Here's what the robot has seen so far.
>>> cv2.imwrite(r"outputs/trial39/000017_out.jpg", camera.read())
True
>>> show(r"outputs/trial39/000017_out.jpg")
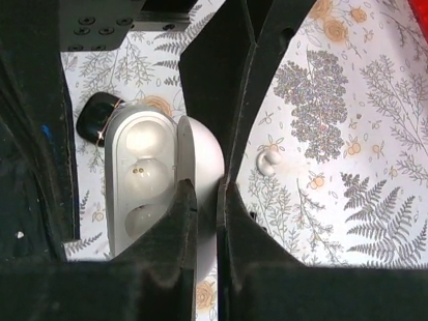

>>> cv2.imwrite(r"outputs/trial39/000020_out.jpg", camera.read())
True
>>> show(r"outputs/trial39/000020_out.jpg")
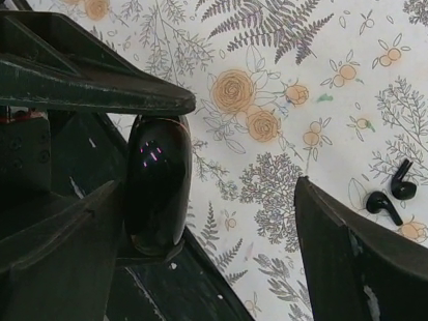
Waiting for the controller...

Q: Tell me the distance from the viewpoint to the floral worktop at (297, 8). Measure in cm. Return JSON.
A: {"answer_cm": 33.6}
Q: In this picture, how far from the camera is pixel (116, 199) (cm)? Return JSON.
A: {"answer_cm": 13.3}
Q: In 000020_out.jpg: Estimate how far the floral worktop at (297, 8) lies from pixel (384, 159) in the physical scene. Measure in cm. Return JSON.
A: {"answer_cm": 14.3}
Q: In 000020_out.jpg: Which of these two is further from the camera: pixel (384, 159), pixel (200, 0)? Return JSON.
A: {"answer": "pixel (200, 0)"}
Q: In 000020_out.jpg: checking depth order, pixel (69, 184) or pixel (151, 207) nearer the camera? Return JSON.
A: {"answer": "pixel (151, 207)"}
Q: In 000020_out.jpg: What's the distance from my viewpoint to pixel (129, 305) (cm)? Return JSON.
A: {"answer_cm": 41.1}
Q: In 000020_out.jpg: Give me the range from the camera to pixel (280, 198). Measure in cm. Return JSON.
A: {"answer_cm": 35.0}
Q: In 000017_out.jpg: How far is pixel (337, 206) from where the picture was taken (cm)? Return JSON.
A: {"answer_cm": 44.2}
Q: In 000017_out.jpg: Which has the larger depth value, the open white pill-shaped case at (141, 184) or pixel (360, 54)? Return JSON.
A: {"answer": "pixel (360, 54)"}
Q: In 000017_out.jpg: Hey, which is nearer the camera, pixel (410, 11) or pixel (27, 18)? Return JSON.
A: {"answer": "pixel (27, 18)"}
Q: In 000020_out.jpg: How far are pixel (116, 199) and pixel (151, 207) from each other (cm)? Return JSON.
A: {"answer_cm": 1.3}
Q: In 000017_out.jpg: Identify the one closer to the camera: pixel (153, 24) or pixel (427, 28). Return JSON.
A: {"answer": "pixel (153, 24)"}
